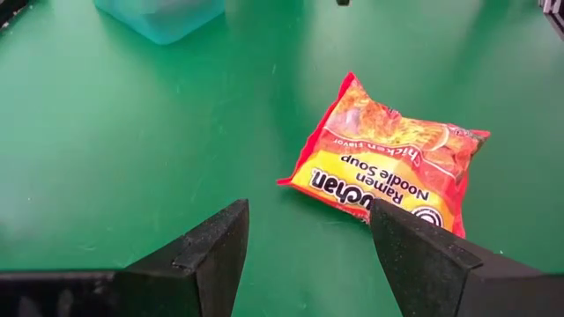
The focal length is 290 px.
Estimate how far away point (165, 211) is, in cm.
23.3
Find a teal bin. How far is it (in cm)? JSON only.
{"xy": [163, 18], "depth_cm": 32.0}
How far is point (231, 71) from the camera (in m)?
0.322
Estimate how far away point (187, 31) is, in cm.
35.6
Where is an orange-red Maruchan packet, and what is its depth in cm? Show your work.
Pixel: (379, 154)
Opposite edges: (316, 129), (464, 192)
Size in the image = √((464 - 316)² + (192 - 129)²) = 161 px
True size ≈ 12.1 cm
Distance from the camera = focal length × true size / size in the image = 290 × 12.1 / 161 = 21.8 cm
